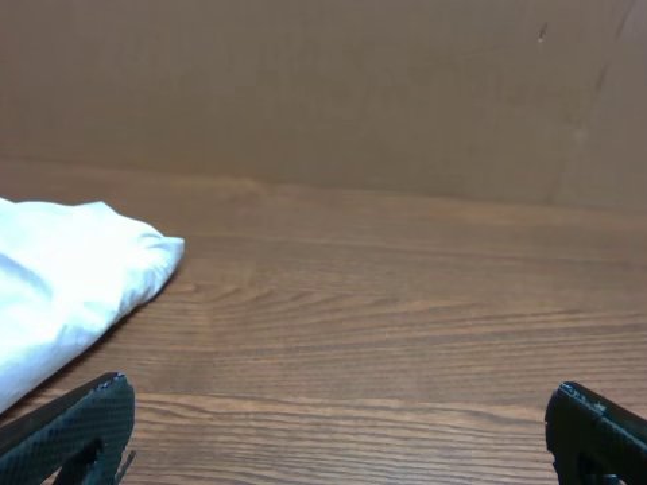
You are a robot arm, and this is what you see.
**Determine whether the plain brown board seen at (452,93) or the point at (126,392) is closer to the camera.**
point at (126,392)

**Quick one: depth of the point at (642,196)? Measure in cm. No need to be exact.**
63

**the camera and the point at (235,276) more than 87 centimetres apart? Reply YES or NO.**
NO.

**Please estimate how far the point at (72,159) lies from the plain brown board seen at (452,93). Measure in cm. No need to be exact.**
51

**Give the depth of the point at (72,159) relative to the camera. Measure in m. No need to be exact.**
0.60

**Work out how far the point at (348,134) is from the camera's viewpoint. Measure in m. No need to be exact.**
0.58

